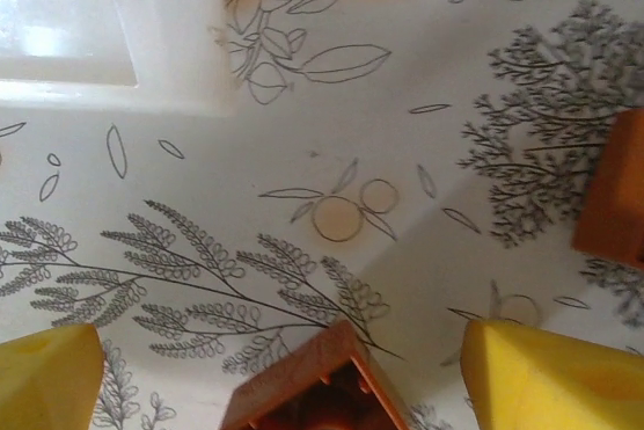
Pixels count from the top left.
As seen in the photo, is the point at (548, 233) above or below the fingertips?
Above
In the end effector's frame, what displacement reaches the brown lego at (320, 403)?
Right 7 millimeters; down 6 millimeters; back 10 millimeters
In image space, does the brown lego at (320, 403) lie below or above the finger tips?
Below
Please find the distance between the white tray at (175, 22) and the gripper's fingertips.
65 millimeters
